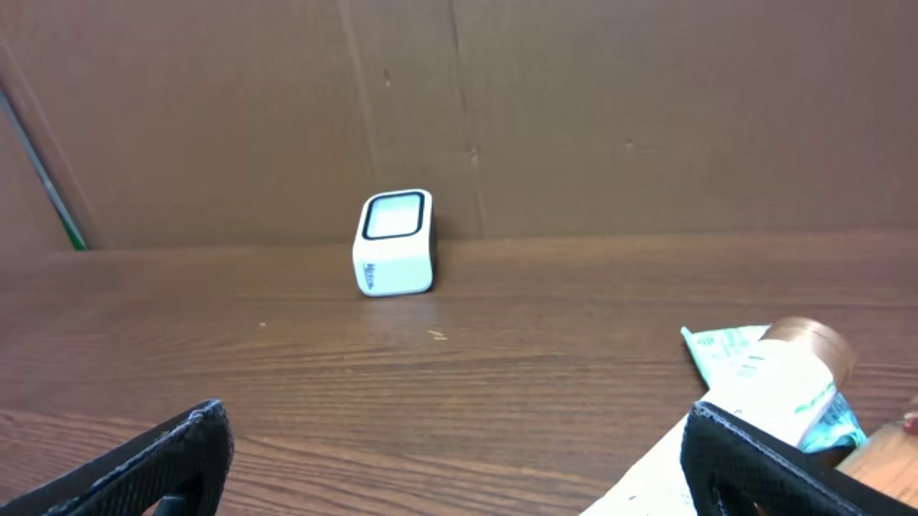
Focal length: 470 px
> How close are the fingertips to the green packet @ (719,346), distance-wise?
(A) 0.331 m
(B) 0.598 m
(A)
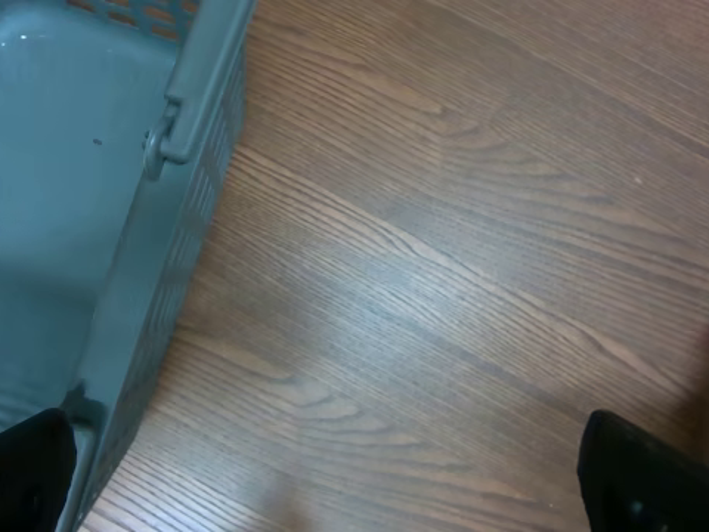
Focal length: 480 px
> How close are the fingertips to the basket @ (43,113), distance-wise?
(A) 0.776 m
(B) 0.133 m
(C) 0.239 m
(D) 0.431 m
(D)
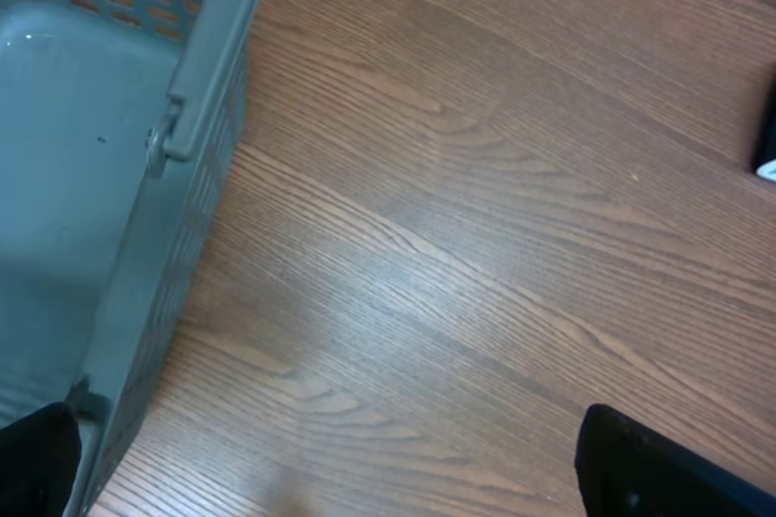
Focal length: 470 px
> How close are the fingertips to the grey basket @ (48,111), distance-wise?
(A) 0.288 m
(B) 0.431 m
(B)
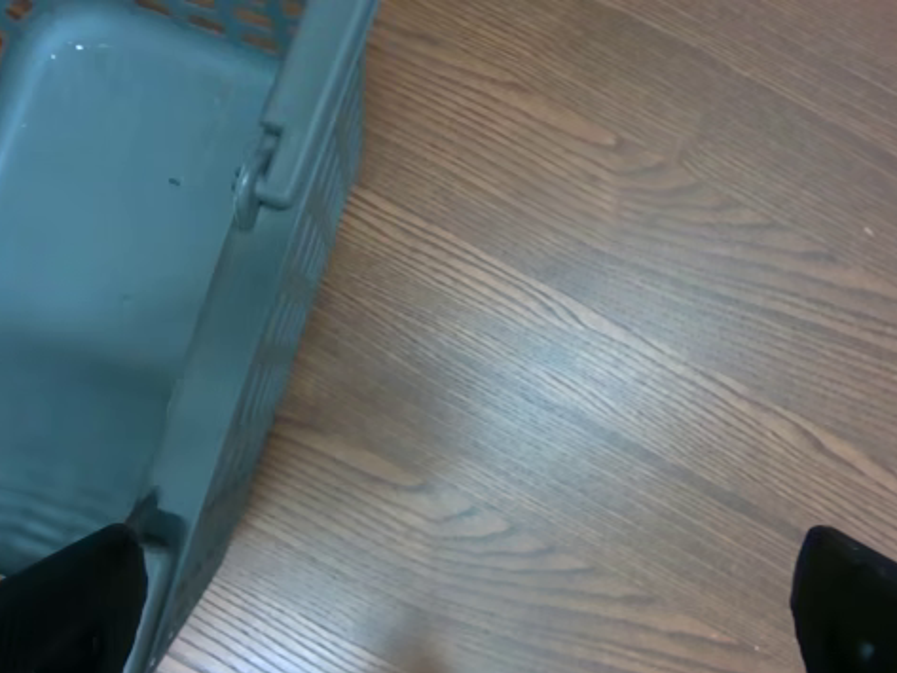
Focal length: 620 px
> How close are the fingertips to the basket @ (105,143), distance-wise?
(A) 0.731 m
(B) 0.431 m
(B)
